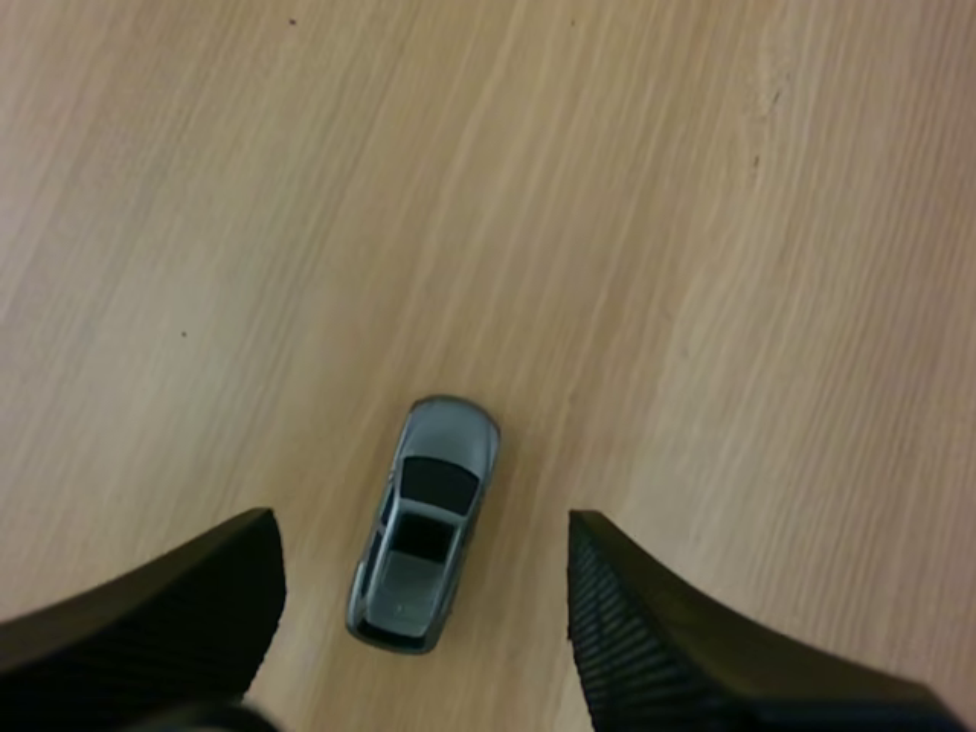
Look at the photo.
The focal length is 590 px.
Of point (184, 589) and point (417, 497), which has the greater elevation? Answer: Point (184, 589)
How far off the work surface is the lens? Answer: 176 millimeters
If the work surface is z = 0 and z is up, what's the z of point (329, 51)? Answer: 0 millimeters
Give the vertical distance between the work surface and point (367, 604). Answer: 20 millimeters
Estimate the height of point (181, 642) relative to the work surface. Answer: 85 millimeters
